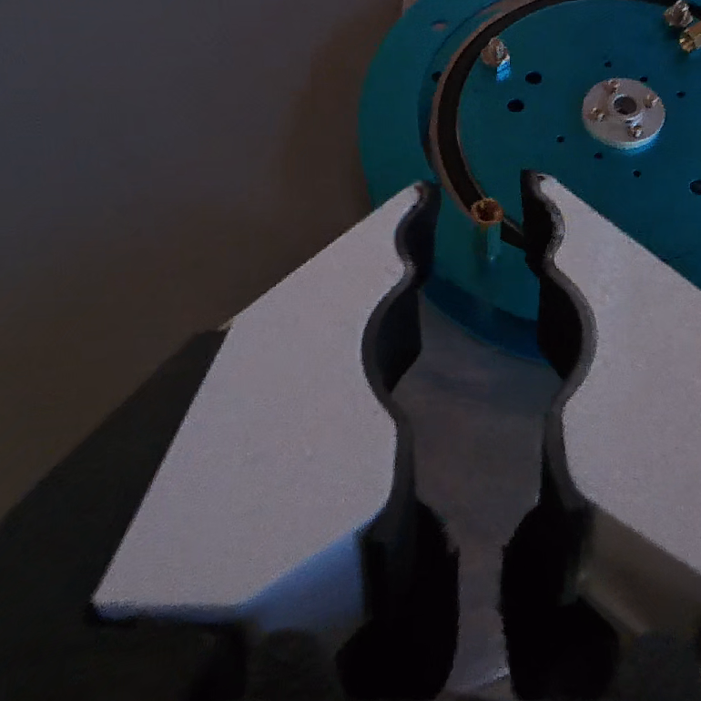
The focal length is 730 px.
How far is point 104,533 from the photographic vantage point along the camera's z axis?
78mm

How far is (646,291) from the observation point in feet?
0.313

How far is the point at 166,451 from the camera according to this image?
8.5cm

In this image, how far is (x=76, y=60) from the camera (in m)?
0.229

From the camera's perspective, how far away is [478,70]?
17.6cm
